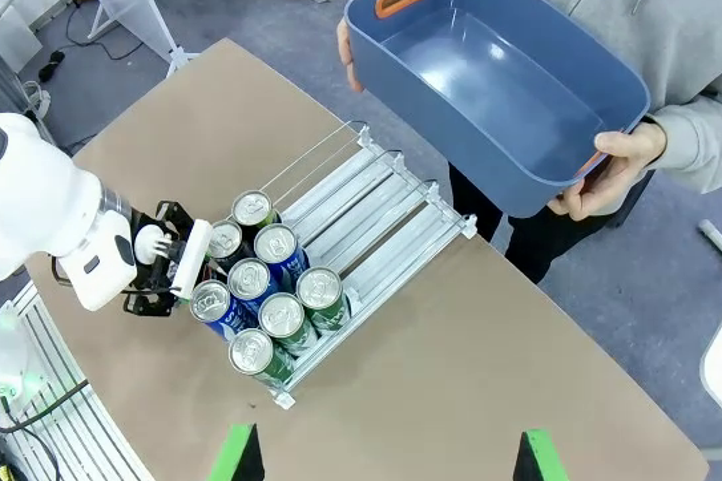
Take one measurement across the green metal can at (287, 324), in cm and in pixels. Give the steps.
True span ≈ 4.5 cm
Opposite edges: (275, 337), (303, 309)
Span in pixels = √((303 - 275)² + (337 - 309)²) = 40 px
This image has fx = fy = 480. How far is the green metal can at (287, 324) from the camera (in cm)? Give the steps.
Distance from the camera = focal length · true span / span in pixels = 480 · 4.5 / 40 = 54.0 cm
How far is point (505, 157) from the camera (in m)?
0.393
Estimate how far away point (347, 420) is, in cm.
62.9
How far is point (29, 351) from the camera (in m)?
0.793
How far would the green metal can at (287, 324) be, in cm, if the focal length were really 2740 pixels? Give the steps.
Distance from the camera = focal length · true span / span in pixels = 2740 · 4.5 / 40 = 308.2 cm
